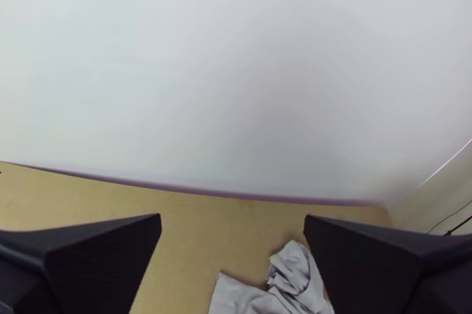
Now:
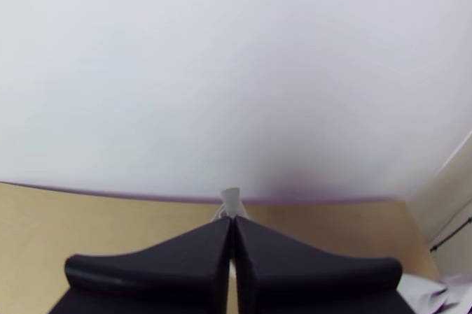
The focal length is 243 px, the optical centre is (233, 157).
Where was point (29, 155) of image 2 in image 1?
[49, 142]
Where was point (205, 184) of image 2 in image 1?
[208, 178]
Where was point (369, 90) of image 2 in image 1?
[363, 112]
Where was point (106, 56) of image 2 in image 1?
[137, 66]
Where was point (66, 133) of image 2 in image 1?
[89, 127]
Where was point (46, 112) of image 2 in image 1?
[72, 107]
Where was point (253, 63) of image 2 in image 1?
[265, 84]
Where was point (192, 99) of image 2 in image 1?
[209, 109]
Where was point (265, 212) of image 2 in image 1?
[258, 206]
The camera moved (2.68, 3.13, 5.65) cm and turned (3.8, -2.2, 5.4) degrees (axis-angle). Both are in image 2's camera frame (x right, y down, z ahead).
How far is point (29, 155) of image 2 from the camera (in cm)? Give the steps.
Match in image 1: (49, 142)
Lens distortion: too large to triangulate
Estimated depth ≈ 30.5 cm
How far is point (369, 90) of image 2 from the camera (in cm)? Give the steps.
Match in image 1: (363, 112)
Lens distortion: too large to triangulate
Estimated depth ≈ 36.9 cm
